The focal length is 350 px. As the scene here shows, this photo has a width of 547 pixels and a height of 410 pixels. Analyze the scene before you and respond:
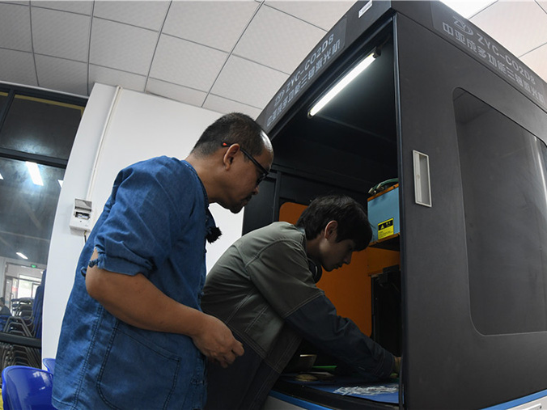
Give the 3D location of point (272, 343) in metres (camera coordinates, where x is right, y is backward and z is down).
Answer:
(0.00, -1.20, 0.47)

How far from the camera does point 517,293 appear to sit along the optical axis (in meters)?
1.06

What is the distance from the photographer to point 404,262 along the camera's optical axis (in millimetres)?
785

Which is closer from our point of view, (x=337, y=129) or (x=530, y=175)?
(x=530, y=175)

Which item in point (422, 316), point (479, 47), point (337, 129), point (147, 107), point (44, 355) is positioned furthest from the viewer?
point (147, 107)

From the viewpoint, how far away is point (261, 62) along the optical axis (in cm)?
385

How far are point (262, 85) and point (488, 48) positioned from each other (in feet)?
10.6

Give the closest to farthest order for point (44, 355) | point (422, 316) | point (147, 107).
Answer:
point (422, 316), point (44, 355), point (147, 107)

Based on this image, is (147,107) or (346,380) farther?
(147,107)

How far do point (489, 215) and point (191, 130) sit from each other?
13.3 feet

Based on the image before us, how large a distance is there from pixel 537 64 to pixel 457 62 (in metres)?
3.38

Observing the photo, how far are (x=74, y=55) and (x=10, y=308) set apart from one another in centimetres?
293

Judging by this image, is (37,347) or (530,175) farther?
(37,347)

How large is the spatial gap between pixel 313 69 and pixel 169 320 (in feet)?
3.43

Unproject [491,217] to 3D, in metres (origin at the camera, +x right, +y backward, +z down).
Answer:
(0.67, -1.05, 0.04)

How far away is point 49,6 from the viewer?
3.51 metres

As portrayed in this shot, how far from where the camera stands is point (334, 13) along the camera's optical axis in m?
3.20

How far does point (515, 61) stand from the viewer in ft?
4.24

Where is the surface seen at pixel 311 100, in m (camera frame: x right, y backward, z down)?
(0.16, -1.44, -0.43)

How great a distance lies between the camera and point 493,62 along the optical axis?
3.85 ft

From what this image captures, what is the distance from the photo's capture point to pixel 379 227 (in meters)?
1.54

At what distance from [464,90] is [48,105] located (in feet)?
17.2

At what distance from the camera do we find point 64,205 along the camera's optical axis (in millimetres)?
3932
